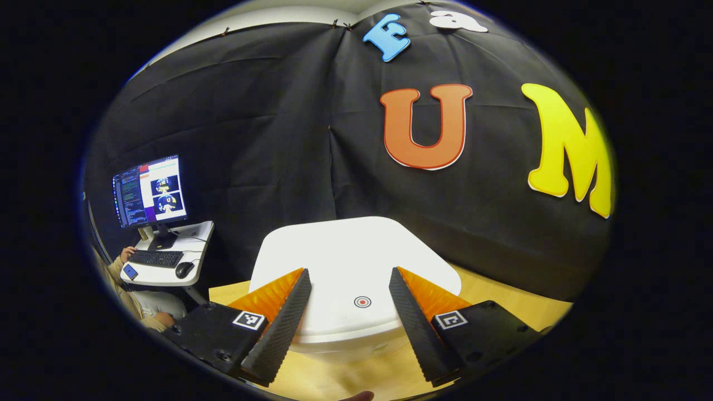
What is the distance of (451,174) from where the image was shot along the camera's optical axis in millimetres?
398

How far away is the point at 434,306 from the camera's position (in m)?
0.084

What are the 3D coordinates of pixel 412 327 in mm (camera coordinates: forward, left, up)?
(80, -34, -83)

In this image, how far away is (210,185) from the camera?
0.602 m

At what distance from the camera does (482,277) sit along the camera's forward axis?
0.419m

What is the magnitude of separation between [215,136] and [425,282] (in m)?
0.870

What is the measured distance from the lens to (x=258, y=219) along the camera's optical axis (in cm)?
73.0

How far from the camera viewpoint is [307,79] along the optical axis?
573mm

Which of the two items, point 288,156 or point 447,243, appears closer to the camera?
point 447,243

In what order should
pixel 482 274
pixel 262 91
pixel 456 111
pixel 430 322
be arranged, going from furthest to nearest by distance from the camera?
pixel 262 91
pixel 482 274
pixel 456 111
pixel 430 322

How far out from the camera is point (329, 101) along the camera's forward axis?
647 mm

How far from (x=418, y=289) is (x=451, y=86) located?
510 mm

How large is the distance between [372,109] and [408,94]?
0.497 feet

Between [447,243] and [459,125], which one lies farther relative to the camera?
[447,243]

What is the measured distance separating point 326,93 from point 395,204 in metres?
0.612

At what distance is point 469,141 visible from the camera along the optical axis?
0.337 meters

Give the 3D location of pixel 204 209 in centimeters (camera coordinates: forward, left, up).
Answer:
(62.3, 72.4, -2.3)
